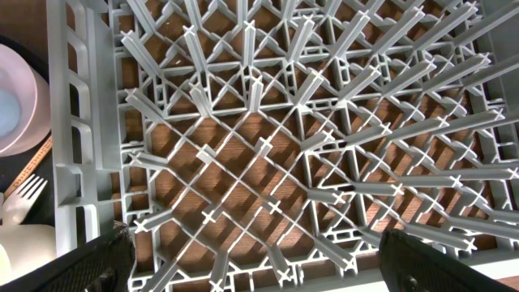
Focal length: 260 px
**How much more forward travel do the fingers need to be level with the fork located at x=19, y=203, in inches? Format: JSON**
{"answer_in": 6}

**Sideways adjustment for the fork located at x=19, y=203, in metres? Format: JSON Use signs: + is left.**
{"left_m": 0.25}

